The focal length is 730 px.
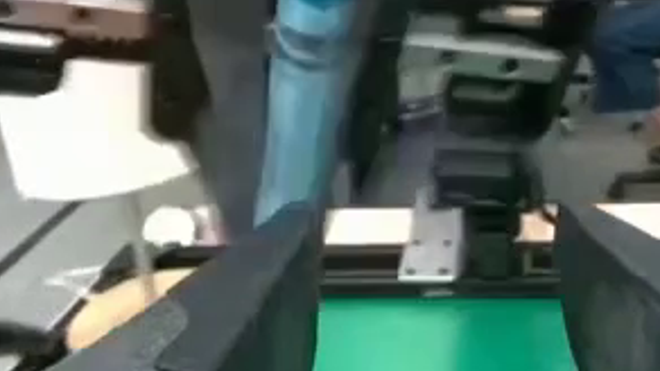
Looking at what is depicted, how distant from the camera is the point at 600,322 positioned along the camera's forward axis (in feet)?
0.293

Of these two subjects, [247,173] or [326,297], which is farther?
[326,297]

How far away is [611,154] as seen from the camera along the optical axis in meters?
2.438

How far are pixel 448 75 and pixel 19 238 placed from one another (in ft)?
7.679

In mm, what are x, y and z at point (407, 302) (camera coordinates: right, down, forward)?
(70, 102, 660)

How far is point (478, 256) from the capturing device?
663mm

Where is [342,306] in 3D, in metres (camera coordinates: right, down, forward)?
(0.012, 0.106, 0.664)

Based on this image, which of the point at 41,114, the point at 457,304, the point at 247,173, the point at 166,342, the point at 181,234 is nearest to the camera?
the point at 166,342

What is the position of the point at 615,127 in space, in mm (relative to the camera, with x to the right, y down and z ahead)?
(1061, -214, 2653)

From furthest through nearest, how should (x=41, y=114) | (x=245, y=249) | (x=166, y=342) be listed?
(x=41, y=114) > (x=245, y=249) > (x=166, y=342)

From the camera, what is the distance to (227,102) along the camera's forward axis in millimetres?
190

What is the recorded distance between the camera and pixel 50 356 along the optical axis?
1.999 ft

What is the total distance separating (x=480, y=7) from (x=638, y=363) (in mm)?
150

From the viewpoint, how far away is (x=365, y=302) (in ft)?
2.192

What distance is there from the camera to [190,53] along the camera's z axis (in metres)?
0.191

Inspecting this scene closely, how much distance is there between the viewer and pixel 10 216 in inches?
97.88

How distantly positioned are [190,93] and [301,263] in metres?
0.118

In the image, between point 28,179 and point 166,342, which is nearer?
point 166,342

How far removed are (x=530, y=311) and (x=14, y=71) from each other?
0.507 m

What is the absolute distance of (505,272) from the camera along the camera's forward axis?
2.159 ft

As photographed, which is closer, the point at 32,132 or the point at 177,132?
the point at 177,132

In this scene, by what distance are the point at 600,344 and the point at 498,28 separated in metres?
0.146

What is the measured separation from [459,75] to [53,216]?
8.039ft
